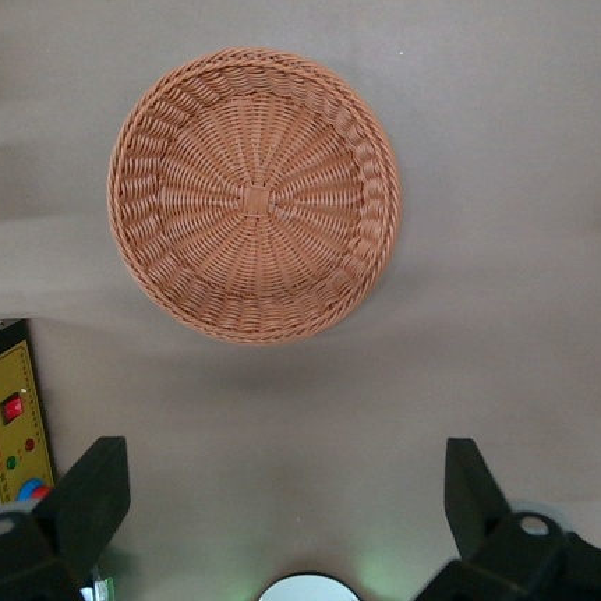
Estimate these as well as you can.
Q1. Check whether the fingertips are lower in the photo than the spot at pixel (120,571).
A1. No.

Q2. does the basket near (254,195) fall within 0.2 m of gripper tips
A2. No.

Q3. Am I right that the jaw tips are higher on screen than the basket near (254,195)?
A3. No.

